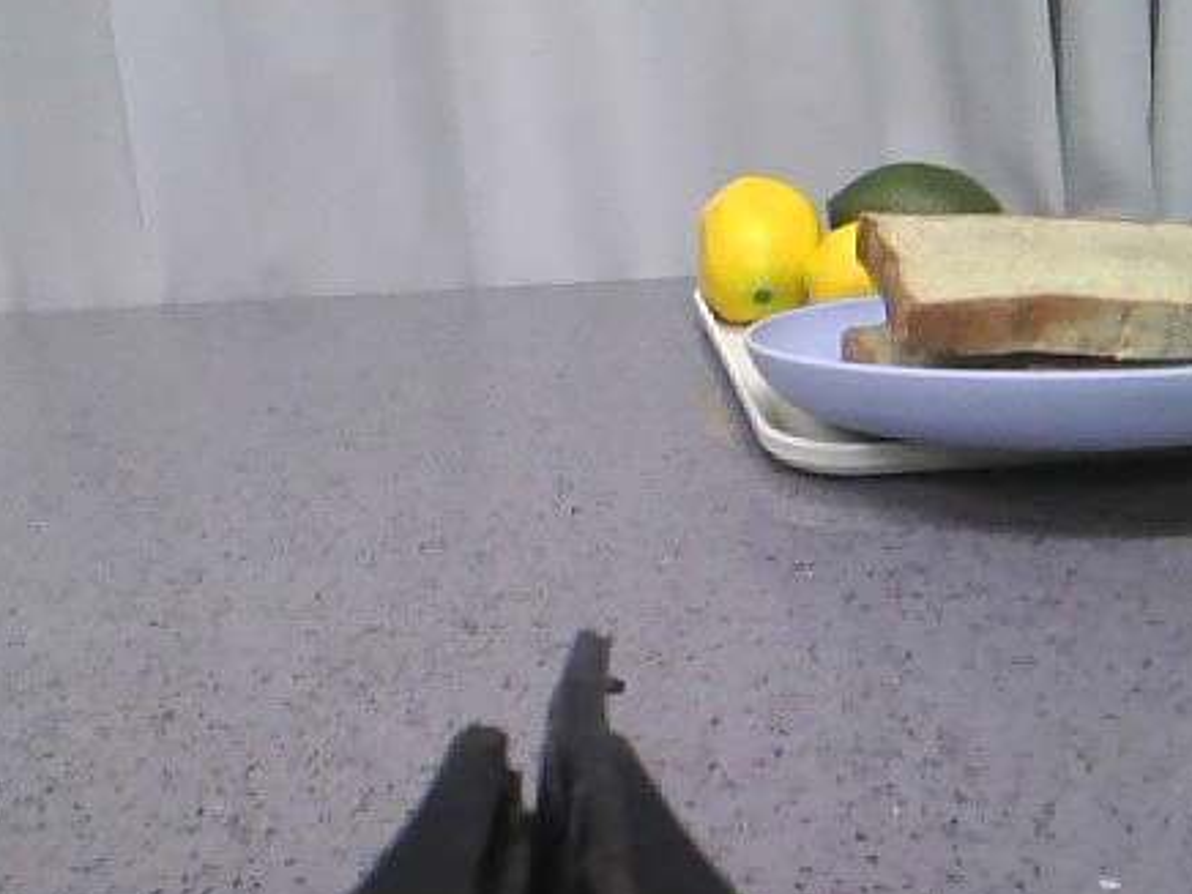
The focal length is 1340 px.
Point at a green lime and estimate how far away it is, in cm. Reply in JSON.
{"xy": [900, 187], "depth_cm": 62.1}
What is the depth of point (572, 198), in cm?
75.6
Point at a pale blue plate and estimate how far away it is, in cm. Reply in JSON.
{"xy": [1149, 405], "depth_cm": 38.2}
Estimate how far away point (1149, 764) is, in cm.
30.1
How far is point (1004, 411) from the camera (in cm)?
39.4
